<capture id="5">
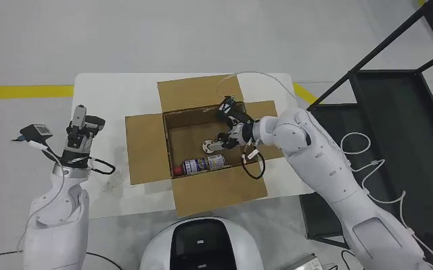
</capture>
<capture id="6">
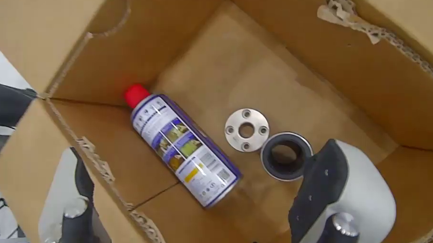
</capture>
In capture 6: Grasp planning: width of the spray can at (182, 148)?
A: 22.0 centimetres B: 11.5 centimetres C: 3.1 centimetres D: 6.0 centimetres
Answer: D: 6.0 centimetres
